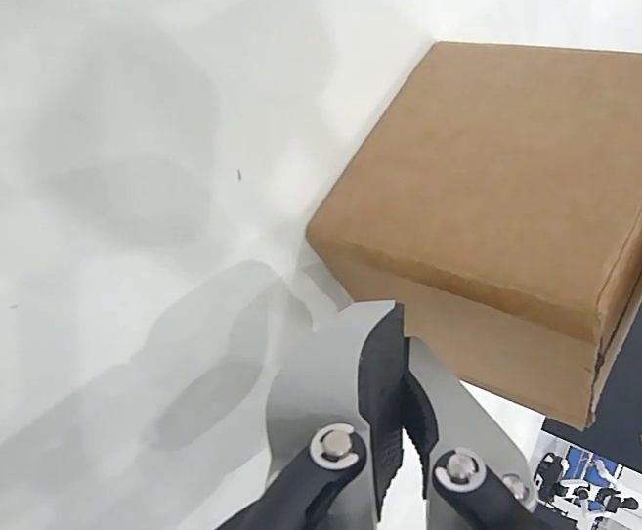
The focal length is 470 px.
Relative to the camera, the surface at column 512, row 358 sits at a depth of 116 millimetres.
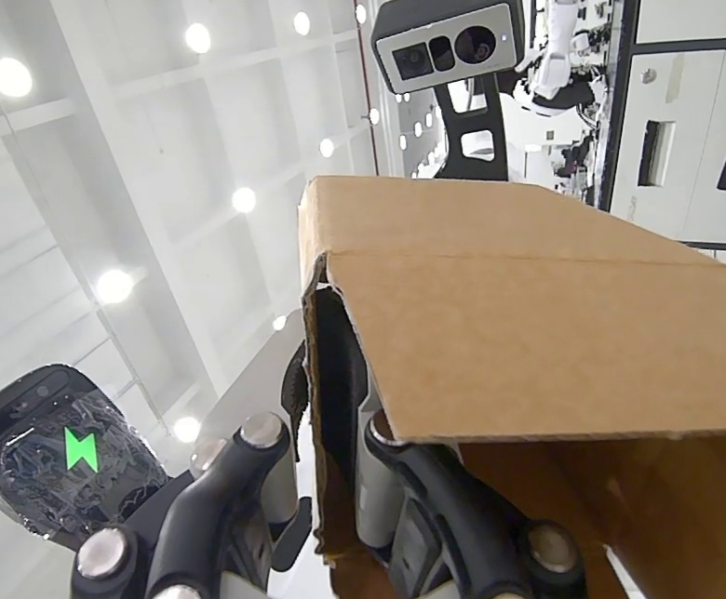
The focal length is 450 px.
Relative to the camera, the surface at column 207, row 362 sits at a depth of 4369 millimetres.
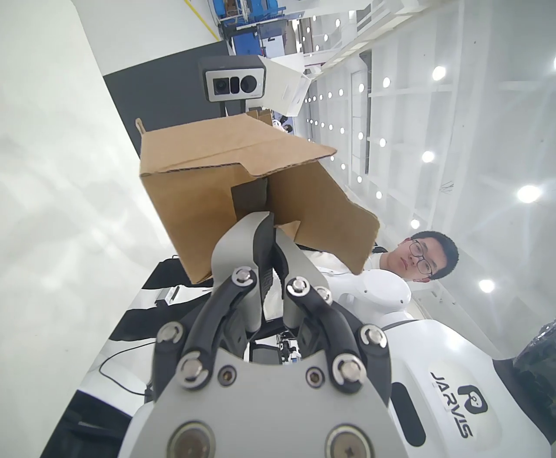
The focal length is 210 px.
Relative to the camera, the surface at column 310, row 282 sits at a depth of 94 millimetres.
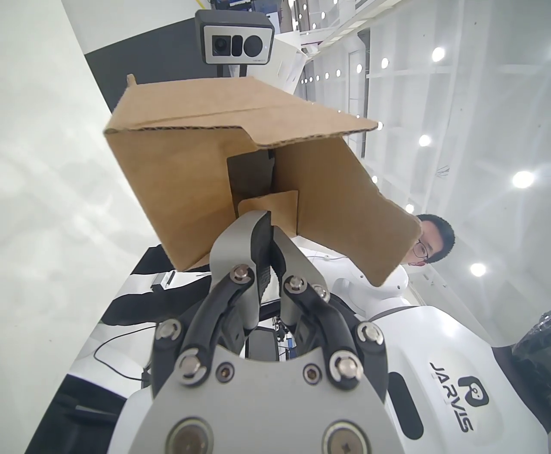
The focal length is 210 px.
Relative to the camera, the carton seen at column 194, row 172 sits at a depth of 89 millimetres.
